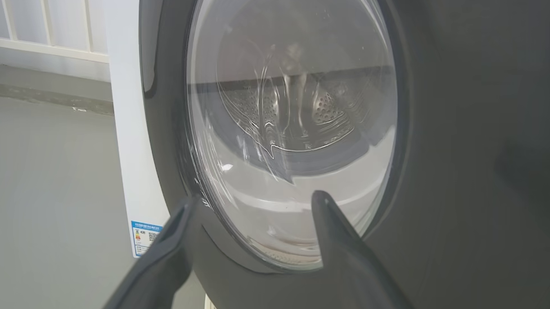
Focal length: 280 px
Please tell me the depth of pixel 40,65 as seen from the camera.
Approx. 1188 mm.
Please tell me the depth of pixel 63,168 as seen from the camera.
Approx. 844 mm.
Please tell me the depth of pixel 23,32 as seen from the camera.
Approx. 1053 mm.
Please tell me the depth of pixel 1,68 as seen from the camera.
Approx. 1182 mm.
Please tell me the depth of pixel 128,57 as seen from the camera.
Approx. 385 mm.
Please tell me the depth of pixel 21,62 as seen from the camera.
Approx. 1177 mm.
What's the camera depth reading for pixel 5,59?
Approx. 1165 mm.
